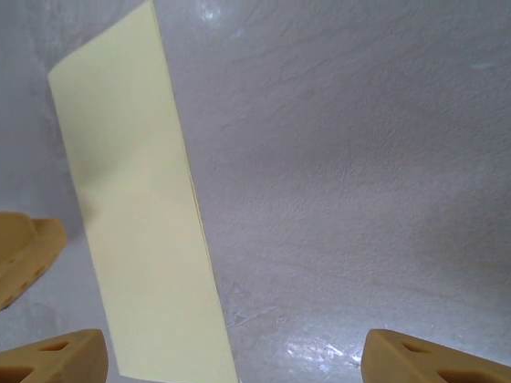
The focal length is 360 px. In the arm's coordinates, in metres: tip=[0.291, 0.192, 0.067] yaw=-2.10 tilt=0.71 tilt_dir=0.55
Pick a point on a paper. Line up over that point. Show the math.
Paper: pixel (111, 87)
Going straight down, the gripper lands at: (325, 287)
Error right in the image ≈ -0.127 m
Error up in the image ≈ 0.088 m
Image right, in the arm's axes = (cos(yaw), sin(yaw)) = (cos(-2.10), sin(-2.10)) = (-0.505, -0.863)
Image up, in the arm's axes = (-sin(yaw), cos(yaw)) = (0.863, -0.505)
Move = error right × image right + error up × image up = -0.127 × (-0.505, -0.863) + 0.088 × (0.863, -0.505) = (0.140, 0.065) m
Goal = tip + move = (0.291, 0.192) + (0.140, 0.065) = (0.431, 0.257) m
Length of the move = √(0.140² + 0.065²) = 0.154 m
Lined up to begin with (within 0.02 m)? 0.154 ≥ 0.02, so no
